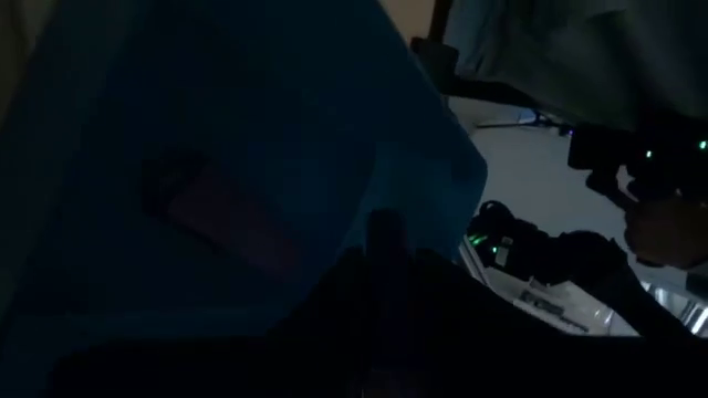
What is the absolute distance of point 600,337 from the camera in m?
0.036

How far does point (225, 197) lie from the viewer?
149 millimetres

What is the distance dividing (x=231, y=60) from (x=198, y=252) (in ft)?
0.255

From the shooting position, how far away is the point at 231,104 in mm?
138

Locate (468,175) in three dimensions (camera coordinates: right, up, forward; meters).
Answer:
(0.058, 0.014, 0.186)

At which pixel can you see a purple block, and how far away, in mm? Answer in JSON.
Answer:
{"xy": [221, 221], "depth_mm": 151}

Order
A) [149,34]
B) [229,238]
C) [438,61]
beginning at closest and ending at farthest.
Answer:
1. [149,34]
2. [229,238]
3. [438,61]

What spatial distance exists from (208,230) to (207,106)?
0.050 m

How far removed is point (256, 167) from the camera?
15.6cm

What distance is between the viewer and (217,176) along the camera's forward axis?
0.143m

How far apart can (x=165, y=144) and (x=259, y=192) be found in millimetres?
47

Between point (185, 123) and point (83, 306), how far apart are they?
7.2 centimetres

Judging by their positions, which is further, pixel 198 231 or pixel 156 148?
pixel 198 231

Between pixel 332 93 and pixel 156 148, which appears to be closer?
pixel 156 148

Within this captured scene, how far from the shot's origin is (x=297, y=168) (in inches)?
6.82

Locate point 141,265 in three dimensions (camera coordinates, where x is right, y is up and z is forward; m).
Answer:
(-0.080, -0.024, 0.132)

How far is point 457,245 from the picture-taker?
0.608 ft

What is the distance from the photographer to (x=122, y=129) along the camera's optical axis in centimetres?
11.2
